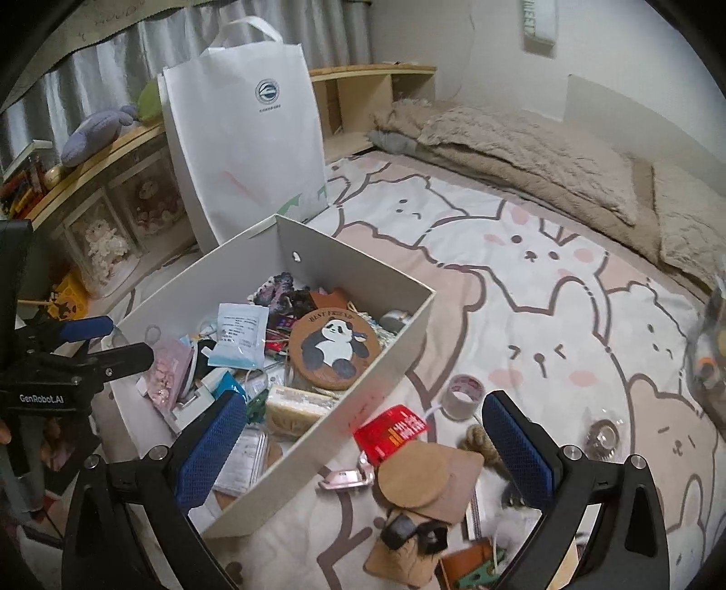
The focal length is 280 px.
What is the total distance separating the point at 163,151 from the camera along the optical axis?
1.360 feet

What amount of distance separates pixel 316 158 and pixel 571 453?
22.23 inches

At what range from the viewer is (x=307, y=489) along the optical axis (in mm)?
246

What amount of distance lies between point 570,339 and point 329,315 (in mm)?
349

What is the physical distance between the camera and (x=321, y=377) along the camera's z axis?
0.871 feet

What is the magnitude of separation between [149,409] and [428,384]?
0.348 meters

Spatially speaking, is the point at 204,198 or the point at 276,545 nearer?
the point at 276,545

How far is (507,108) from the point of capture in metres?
0.788

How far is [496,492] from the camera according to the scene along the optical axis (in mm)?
220

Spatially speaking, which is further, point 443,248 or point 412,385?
point 443,248

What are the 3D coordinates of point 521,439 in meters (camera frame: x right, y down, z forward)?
(0.050, 0.041, 0.074)

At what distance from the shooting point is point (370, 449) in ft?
0.842

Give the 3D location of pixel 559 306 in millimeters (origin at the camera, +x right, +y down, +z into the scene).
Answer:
(315, -9, 376)

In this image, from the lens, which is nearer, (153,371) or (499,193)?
(153,371)

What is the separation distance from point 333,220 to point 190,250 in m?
0.313

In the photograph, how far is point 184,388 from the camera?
271 mm

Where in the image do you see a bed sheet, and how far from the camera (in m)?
(545,318), 0.368 m

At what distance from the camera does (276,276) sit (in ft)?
1.333
